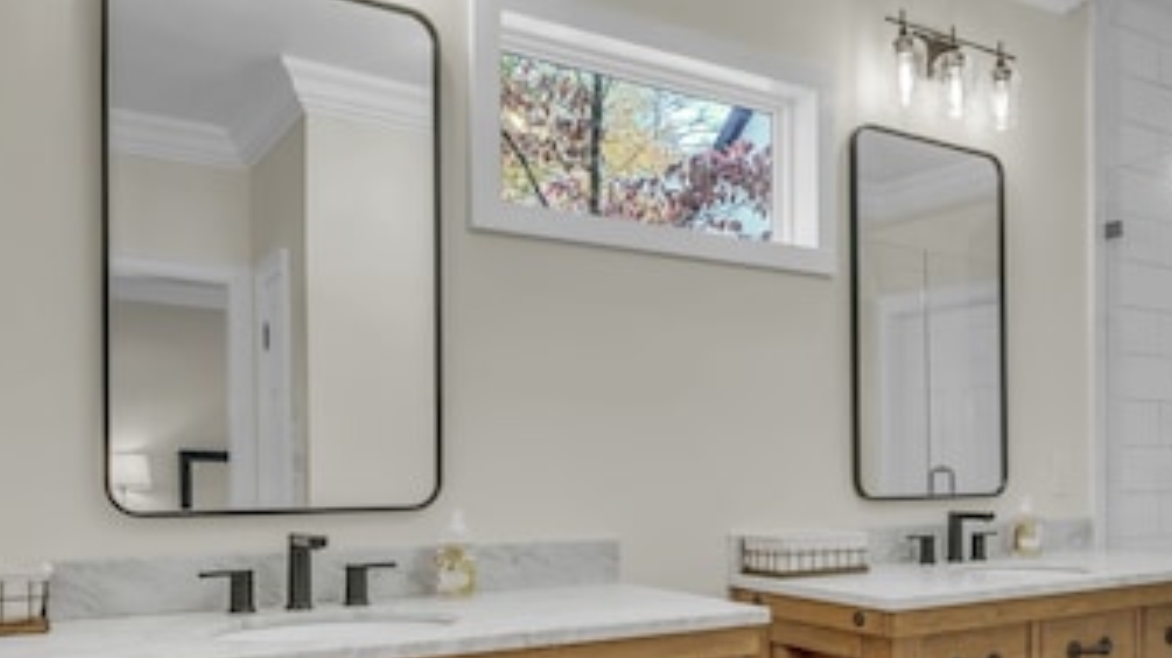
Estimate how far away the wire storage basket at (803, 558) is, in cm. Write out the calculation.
Opposite edges: (736, 555), (869, 555)
Physical size ~ 31.5 cm
Apparent size = 869 - 736 = 133 px
Focal length ~ 1110 px
Depth = focal length * physical size / apparent size = 1110 * 31.5 / 133 = 262.9 cm
